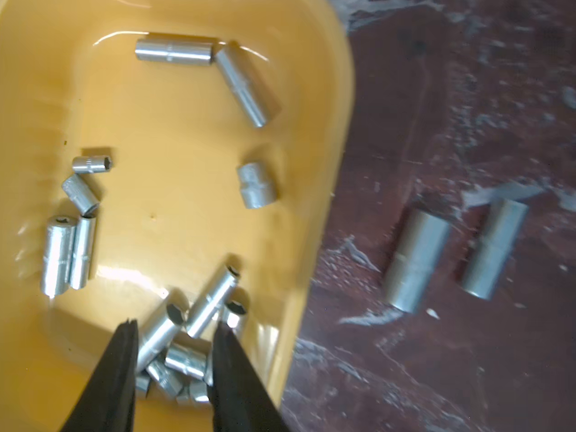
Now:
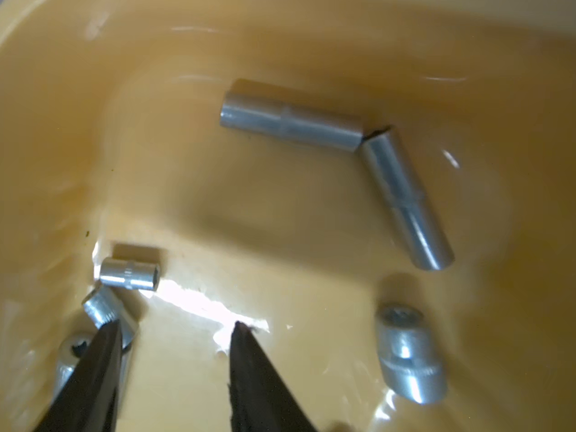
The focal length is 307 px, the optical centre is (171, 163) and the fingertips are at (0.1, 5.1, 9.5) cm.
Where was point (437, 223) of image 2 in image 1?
[259, 96]
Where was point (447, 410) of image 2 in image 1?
[276, 214]
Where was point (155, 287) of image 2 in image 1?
[106, 169]
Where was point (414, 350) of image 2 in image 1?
[252, 175]
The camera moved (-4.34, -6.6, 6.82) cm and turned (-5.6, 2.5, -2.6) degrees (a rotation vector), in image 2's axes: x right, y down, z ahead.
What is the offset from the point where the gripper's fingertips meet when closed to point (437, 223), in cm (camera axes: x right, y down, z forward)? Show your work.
Same point in image 1: (259, 96)
Lens distortion: small
Corrected for the turn = (259, 96) rotated by (5.6, -2.5, 2.6) degrees = (250, 69)
Disparity in x = 250 − 437 = -187 px
Pixels from centre = 250 − 171 = 79 px
Depth = (focal length × move right − pixels from centre × move ahead) / disparity = (307 × (-4.34) − 79 × 6.82) / (-187) = (-1332.38 − 538.78) / (-187) = -1871.16 / (-187) = 10.0 cm
Right of the camera ≈ 8.7 cm
Down from the camera ≈ 1.8 cm
Offset = (right, down, depth) − fingertips = (8.7, 1.8, 10.0) − (0.1, 5.1, 9.5) = (8.6, -3.3, 0.5) cm
If I closed now, would that point be between the fingertips? no
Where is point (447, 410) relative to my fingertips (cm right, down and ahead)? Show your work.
Same point in image 1: (276, 214)
Lens distortion: small
Corrected for the turn = (276, 214) rotated by (5.6, -2.5, 2.6) degrees = (258, 187)
Disparity in y = 187 − 410 = -223 px
Pixels from centre = 187 − 163 = 24 px
Depth = (focal length × move down − pixels from centre × move ahead) / disparity = (307 × (-6.6) − 24 × 6.82) / (-223) = (-2026.2 − 163.68) / (-223) = -2189.88 / (-223) = 9.8 cm
Right of the camera ≈ 8.9 cm
Down from the camera ≈ 7.4 cm
Offset = (right, down, depth) − fingertips = (8.9, 7.4, 9.8) − (0.1, 5.1, 9.5) = (8.8, 2.3, 0.3) cm
If I closed now, would that point be between the fingertips? no
